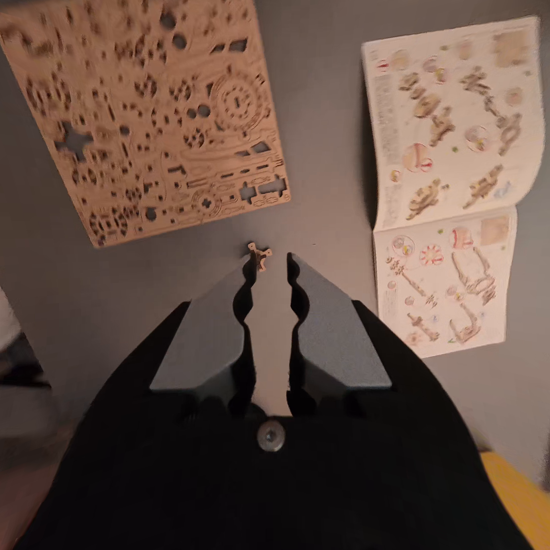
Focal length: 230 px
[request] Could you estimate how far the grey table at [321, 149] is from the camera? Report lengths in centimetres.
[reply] The grey table at [321, 149] sits about 19.9 cm away.
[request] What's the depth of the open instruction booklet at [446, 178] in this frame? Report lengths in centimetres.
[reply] The depth is 19.7 cm.
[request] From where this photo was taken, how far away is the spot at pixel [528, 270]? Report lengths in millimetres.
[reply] The spot at pixel [528, 270] sits about 245 mm away.
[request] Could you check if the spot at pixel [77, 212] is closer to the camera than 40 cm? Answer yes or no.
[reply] yes
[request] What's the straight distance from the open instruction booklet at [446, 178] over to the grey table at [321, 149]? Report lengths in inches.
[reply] Close to 4.3 in.
